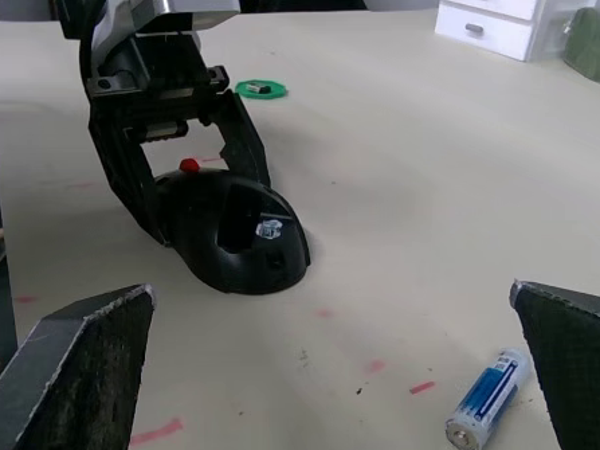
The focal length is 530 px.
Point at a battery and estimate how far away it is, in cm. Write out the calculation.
Location: (469, 426)
Edge pixels: (471, 388), (505, 409)
Size in pixels = sqrt((505 - 471)^2 + (409 - 388)^2) = 40 px
True size ≈ 1.3 cm
Depth = focal length * true size / size in pixels = 530 * 1.3 / 40 = 17.2 cm
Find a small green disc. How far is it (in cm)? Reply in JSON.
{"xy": [278, 90], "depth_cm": 49.1}
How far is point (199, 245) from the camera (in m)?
0.242
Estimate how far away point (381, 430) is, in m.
0.177
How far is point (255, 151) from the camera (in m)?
0.281
